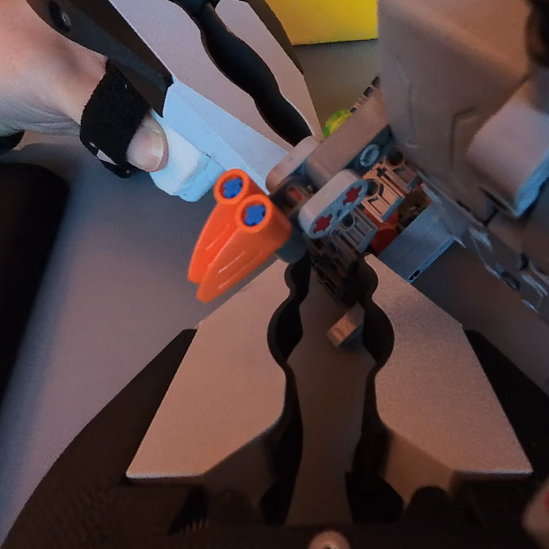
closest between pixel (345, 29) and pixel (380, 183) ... pixel (380, 183)
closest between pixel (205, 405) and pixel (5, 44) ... pixel (205, 405)
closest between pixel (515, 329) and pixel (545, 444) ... pixel (545, 444)
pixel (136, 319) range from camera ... 19.1 cm
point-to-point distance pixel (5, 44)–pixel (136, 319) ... 12.5 cm
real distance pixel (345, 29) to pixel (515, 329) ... 23.7 cm
